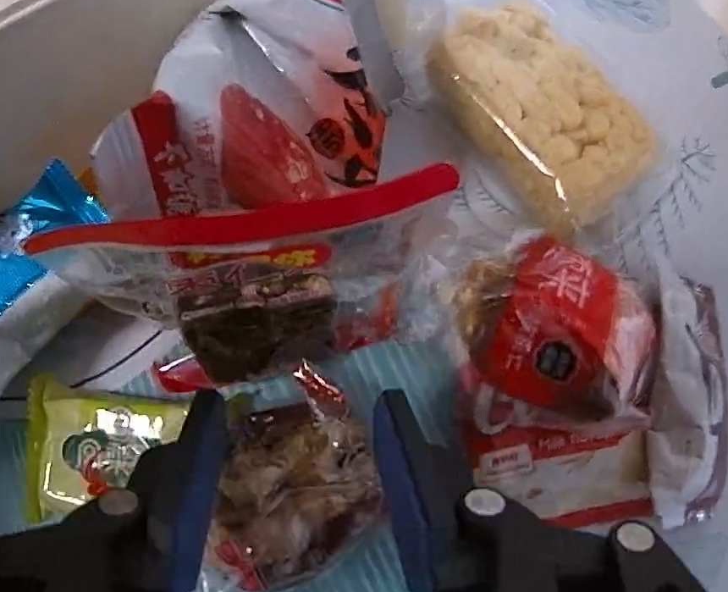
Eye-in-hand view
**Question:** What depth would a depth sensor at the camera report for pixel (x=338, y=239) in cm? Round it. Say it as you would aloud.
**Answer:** ten centimetres

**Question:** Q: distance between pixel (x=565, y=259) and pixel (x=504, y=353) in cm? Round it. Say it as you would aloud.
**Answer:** three centimetres

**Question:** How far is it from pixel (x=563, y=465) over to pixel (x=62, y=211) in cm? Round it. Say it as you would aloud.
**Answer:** seventeen centimetres

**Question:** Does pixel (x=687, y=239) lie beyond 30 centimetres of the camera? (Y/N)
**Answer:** N

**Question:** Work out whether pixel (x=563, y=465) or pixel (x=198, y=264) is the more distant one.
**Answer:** pixel (x=563, y=465)

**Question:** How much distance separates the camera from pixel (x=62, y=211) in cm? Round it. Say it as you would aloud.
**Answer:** fourteen centimetres

